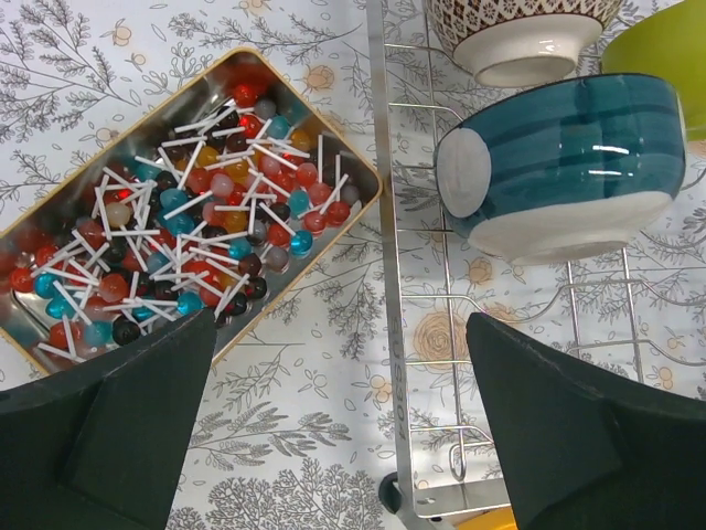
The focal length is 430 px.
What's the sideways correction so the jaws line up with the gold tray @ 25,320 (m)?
0.173 metres to the left

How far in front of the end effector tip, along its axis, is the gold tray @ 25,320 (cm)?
about 4.5 centimetres

